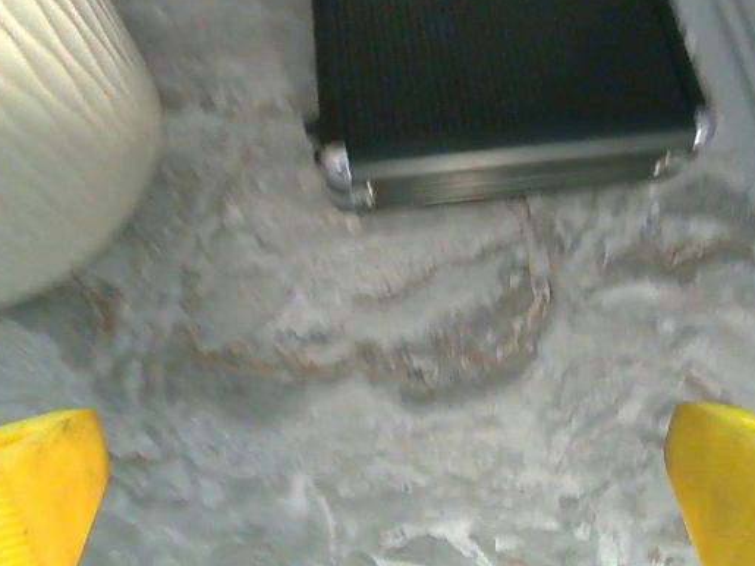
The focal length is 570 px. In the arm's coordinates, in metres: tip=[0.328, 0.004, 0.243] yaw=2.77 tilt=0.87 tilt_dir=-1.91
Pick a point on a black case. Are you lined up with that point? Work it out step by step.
Black case: at (503, 54)
Where the gripper would land if lowered vertically: (404, 464)
Offset right in the image ≈ 0.062 m
Offset up in the image ≈ 0.204 m
Image right, in the arm's axes = (cos(yaw), sin(yaw)) = (cos(2.77), sin(2.77)) = (-0.932, 0.363)
Image up, in the arm's axes = (-sin(yaw), cos(yaw)) = (-0.363, -0.932)
Move = offset right × image right + offset up × image up = 0.062 × (-0.932, 0.363) + 0.204 × (-0.363, -0.932) = (-0.132, -0.168) m
Goal = tip + move = (0.328, 0.004) + (-0.132, -0.168) = (0.196, -0.164) m
Distance to move = √((-0.132)² + (-0.168)²) = 0.214 m
Lined up (within 0.02 m)? 0.214 ≥ 0.02, so no
